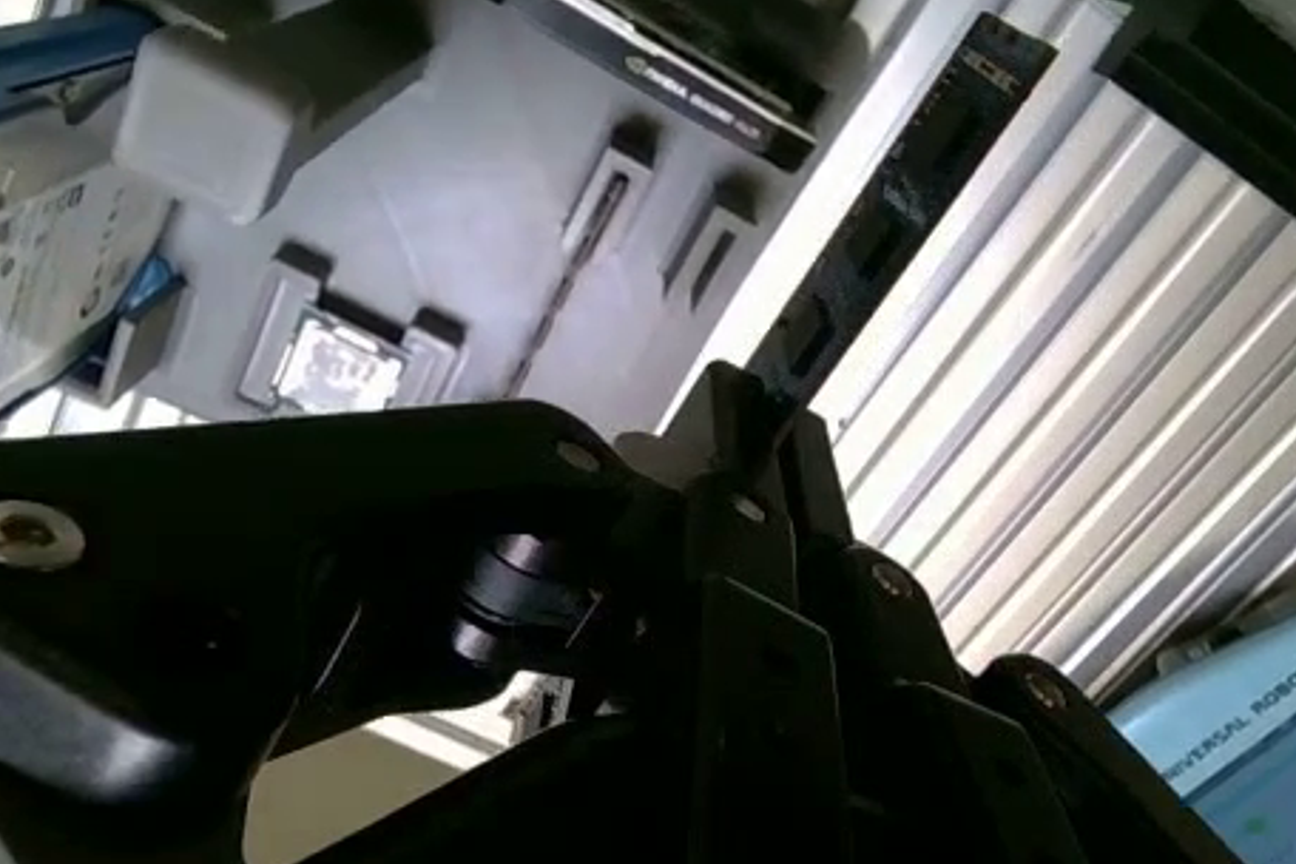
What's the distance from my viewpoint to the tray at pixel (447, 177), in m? About 0.346 metres.
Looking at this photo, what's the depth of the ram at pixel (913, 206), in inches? It's 5.3 inches away.
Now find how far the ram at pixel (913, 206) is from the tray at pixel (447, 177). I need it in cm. Estimated: 24.2 centimetres.
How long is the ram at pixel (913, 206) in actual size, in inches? Roughly 2.0 inches at its longest.
